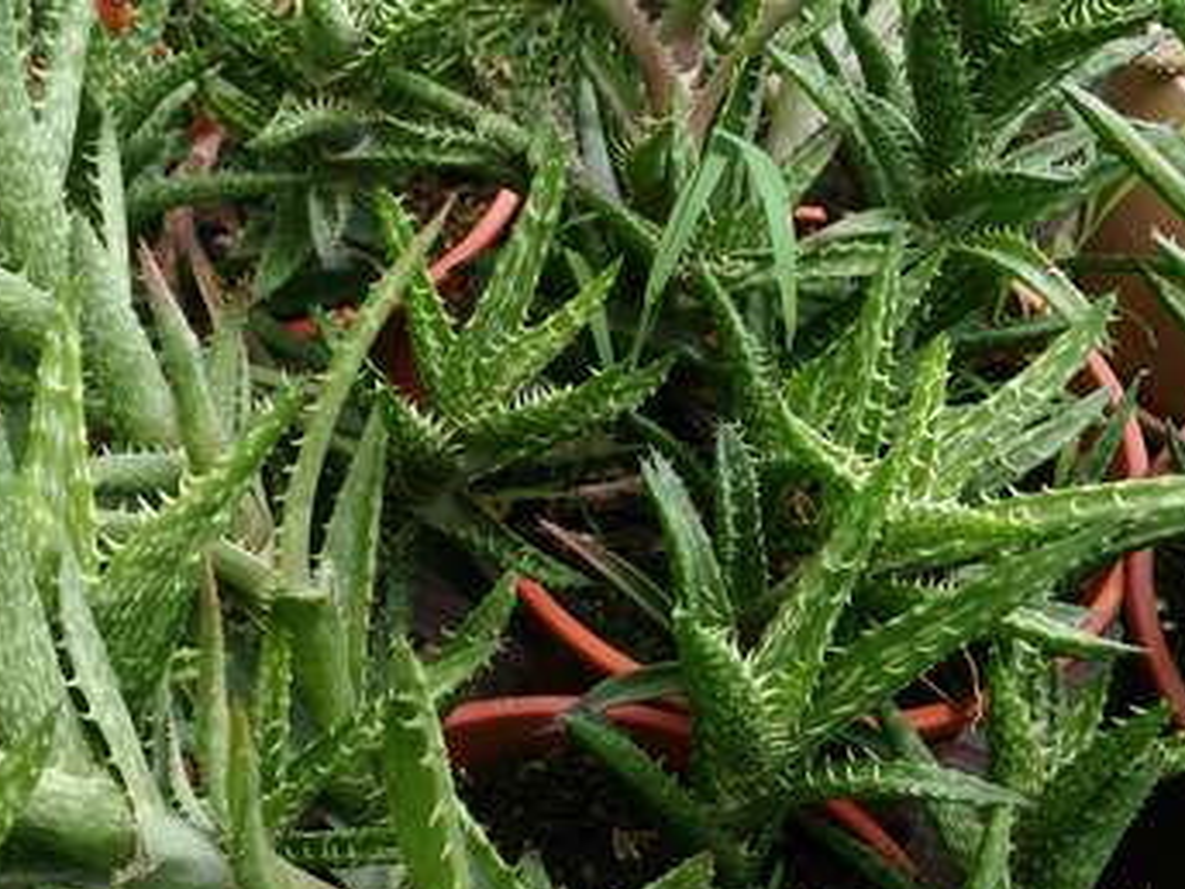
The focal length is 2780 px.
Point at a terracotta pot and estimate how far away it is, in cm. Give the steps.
Position in the image: (938, 711)
Opposite edges: (566, 649), (1145, 470)
Apparent size = √((1145 − 566)² + (649 − 470)²) = 606 px
Real size ≈ 16.6 cm
Distance = focal length × real size / apparent size = 2780 × 16.6 / 606 = 76.2 cm
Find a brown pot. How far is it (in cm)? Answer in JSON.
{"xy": [1145, 604], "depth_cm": 76.3}
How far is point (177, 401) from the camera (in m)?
0.690
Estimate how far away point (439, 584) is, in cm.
79.7
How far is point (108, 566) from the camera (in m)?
0.592
